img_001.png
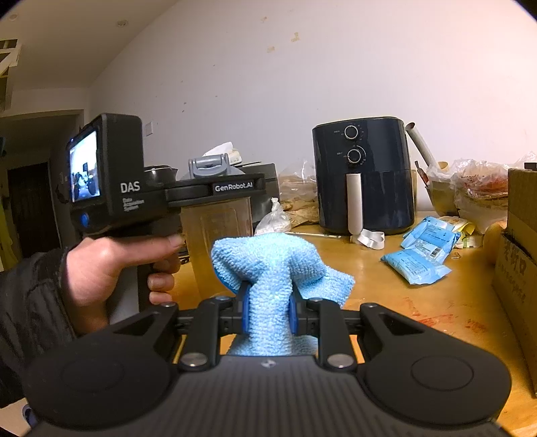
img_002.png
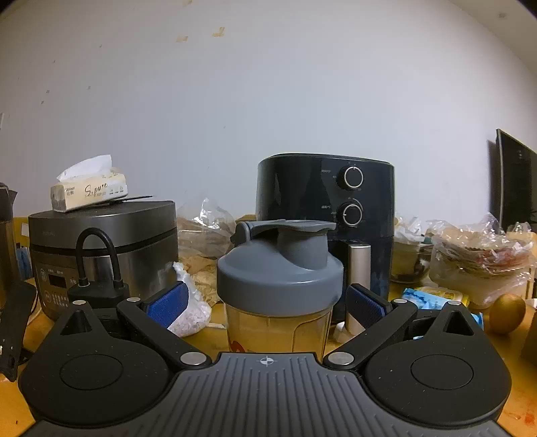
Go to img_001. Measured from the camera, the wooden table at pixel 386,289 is 33 cm away.
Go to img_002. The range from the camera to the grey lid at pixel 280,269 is 15 cm.
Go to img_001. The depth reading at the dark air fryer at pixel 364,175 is 54 cm.
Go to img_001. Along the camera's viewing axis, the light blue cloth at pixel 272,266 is 12 cm out.
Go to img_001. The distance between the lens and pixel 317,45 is 91 cm.
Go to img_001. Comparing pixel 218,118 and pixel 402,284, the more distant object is pixel 218,118.
